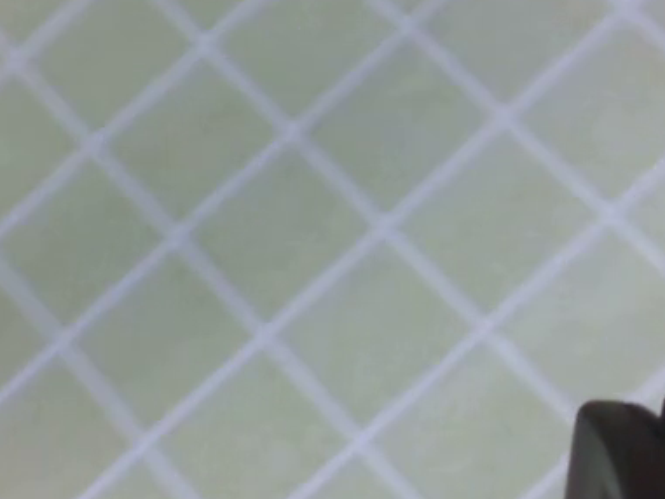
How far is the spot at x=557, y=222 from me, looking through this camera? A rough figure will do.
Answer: 310 millimeters, roughly.
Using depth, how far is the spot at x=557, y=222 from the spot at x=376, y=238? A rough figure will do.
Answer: Estimated: 52 millimeters.
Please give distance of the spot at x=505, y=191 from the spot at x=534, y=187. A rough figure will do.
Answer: Roughly 8 millimeters.
